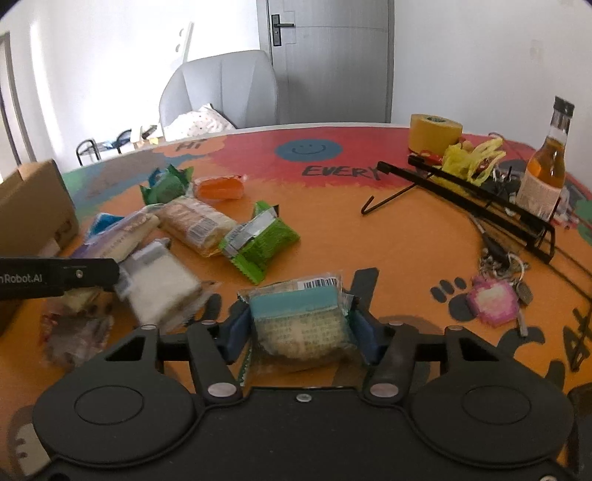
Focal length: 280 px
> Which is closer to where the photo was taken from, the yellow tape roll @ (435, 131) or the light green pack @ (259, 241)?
The light green pack
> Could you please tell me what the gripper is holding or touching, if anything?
A clear packet with a teal label
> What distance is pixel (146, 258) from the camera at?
7.2 inches
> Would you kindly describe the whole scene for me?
A black gripper is over a colorfully painted table with several wrapped packets and a cardboard box on the left. On the right are a roll of yellow tape, a black metal rack, a bottle and some keys with a pink fob. Behind the table are a grey chair, a grey door and white walls.
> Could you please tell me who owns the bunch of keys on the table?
The photo can't show that
